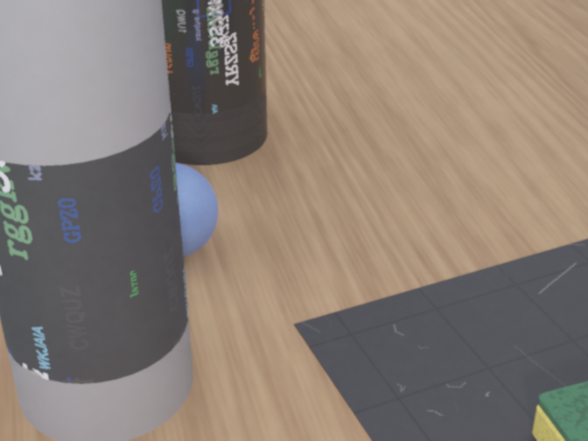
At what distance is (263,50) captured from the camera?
67.0cm

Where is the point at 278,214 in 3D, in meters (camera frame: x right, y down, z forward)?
(-0.010, -0.004, 0.630)

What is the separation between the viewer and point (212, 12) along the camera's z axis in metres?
0.620

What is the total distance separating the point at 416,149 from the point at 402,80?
110 mm

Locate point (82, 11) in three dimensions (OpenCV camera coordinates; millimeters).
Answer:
(-75, -74, 353)

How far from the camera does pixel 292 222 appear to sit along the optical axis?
0.623m

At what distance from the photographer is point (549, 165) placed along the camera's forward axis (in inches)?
26.72

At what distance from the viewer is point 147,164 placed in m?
0.405

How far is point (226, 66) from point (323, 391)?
9.62 inches

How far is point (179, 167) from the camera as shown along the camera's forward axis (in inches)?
22.52

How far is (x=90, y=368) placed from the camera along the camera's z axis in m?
0.442

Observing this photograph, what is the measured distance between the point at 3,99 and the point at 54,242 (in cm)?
6.5

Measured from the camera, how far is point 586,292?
1.843ft

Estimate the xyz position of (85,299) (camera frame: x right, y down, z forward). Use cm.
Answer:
(-8.9, 3.4, 42.0)

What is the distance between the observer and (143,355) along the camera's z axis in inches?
17.72

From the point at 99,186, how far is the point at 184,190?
168mm

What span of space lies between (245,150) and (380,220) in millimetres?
119

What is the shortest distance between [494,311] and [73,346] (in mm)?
238
